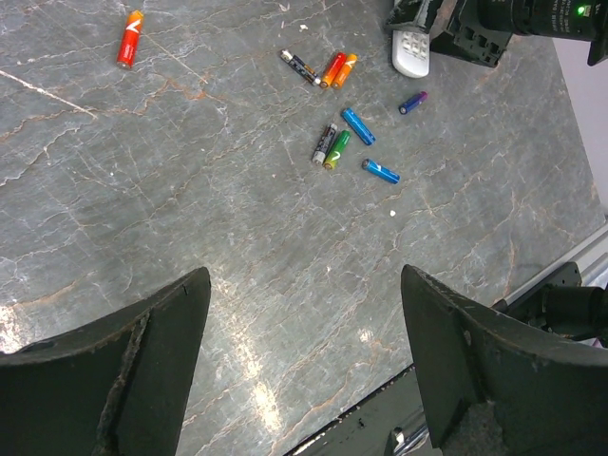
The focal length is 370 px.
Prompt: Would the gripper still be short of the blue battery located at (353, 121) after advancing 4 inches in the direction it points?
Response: yep

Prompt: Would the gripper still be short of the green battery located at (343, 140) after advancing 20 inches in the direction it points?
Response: nope

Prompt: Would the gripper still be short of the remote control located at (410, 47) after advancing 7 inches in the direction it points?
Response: yep

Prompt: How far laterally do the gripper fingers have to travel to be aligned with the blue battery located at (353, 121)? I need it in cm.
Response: right 4.7 centimetres

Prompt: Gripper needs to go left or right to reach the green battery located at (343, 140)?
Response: right

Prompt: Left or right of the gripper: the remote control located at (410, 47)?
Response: right

